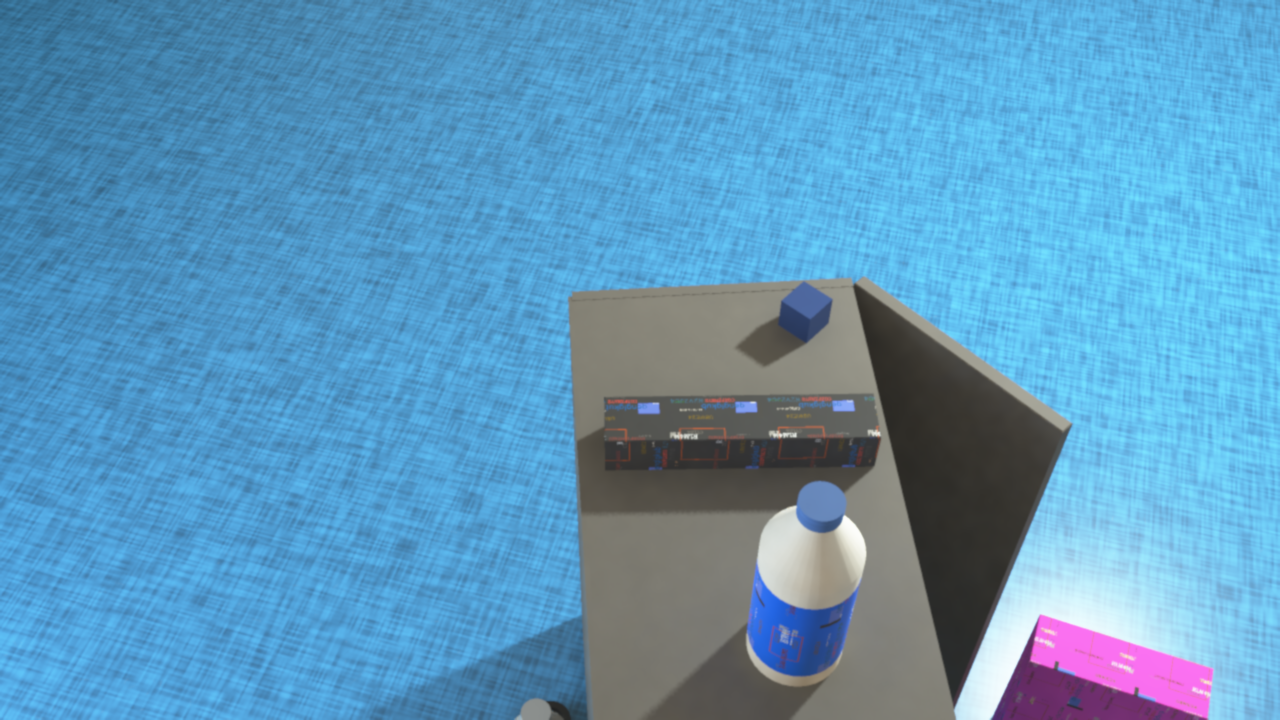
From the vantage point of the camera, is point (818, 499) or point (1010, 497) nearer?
point (818, 499)

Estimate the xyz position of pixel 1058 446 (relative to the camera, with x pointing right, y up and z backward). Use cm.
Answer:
(34.4, -7.1, -114.0)

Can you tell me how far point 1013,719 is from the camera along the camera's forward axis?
1450mm

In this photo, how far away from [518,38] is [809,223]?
636 mm

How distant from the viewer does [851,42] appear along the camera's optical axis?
92.62 inches

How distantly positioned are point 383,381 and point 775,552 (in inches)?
42.49

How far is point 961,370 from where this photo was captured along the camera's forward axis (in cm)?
117.7

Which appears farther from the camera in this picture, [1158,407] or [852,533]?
[1158,407]

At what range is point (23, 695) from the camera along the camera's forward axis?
1.572 meters

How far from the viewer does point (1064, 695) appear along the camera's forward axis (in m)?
1.382

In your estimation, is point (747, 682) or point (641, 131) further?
point (641, 131)

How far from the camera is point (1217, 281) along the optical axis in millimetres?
2005

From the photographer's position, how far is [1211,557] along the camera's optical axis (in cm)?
170.6

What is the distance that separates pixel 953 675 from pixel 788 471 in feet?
1.611

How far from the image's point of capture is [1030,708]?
142.2 cm

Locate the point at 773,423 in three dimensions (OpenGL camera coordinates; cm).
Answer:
(10.4, -4.9, -107.5)

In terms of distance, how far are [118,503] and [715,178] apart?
97.9cm
